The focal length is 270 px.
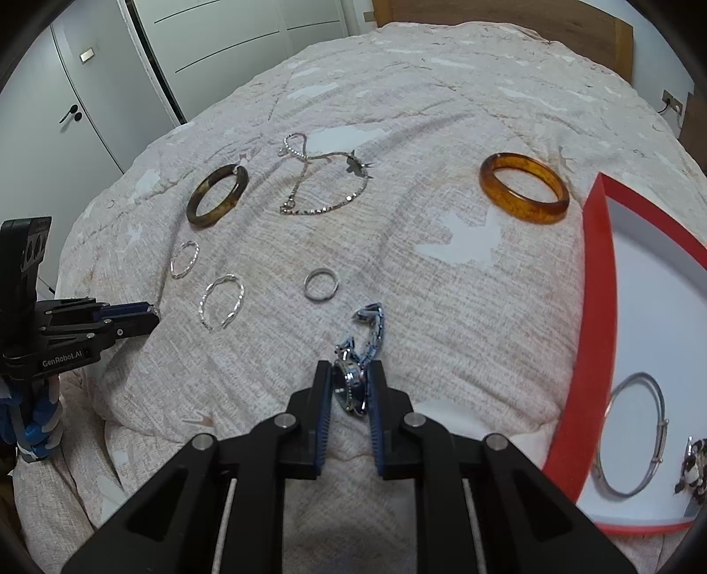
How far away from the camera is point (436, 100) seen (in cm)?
26.8

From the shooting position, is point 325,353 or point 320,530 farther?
point 325,353

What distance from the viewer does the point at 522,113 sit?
234 millimetres

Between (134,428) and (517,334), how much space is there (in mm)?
248

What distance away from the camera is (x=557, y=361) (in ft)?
0.34

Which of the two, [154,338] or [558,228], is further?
[154,338]

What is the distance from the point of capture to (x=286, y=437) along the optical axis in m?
0.07

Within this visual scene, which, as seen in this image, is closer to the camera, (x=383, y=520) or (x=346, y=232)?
(x=383, y=520)

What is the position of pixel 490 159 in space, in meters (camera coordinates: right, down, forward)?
(0.110, -0.109, 0.172)

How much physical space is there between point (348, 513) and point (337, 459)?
0.03m

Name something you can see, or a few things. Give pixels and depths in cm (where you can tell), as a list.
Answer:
- wooden headboard [507,17]
- amber bangle [523,188]
- red-rimmed white tray [596,274]
- thin silver bangle [632,434]
- silver watch [353,382]: 11.4 cm
- plain silver ring [321,285]

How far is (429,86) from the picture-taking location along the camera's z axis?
1.014 ft

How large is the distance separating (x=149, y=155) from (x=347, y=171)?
1.900 feet

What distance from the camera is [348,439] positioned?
0.11 m

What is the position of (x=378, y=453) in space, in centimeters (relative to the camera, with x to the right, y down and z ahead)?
(0.9, 4.6, 7.1)

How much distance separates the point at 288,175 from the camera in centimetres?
21.5

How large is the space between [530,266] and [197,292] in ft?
0.73

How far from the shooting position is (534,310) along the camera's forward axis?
0.387 feet
